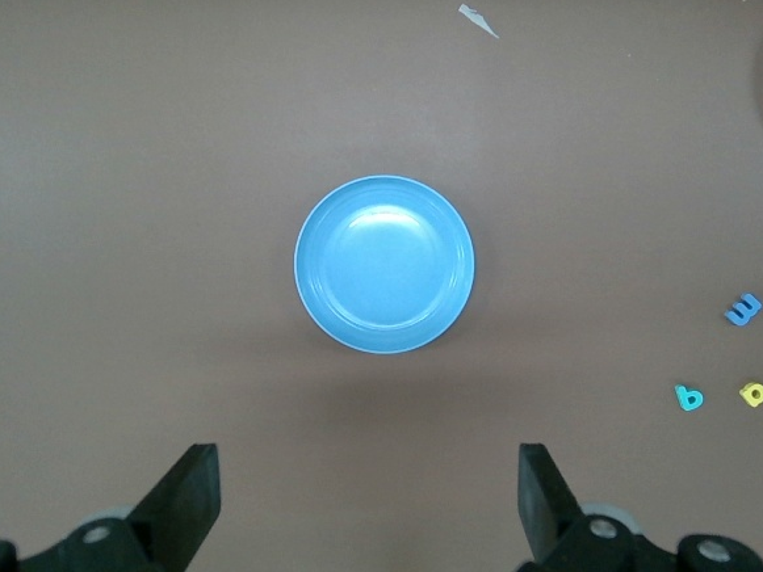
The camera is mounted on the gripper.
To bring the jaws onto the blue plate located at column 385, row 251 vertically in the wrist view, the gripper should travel 0.039m up.
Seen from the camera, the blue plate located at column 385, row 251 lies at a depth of 0.574m.
